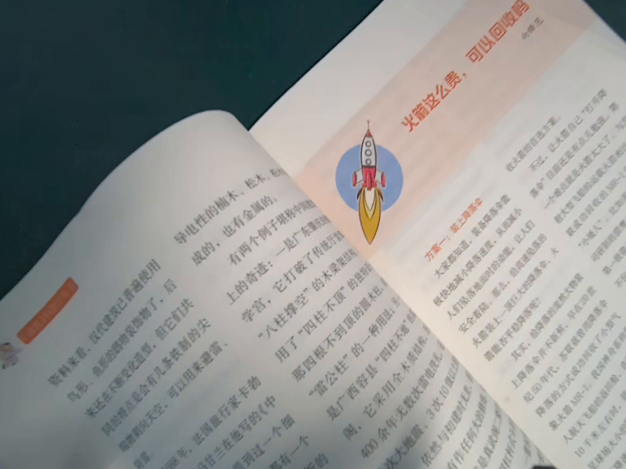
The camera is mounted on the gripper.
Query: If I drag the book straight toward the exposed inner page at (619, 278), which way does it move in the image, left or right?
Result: Right.
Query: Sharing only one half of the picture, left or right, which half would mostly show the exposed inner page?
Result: Right.
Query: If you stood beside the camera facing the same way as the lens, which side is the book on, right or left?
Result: Right.
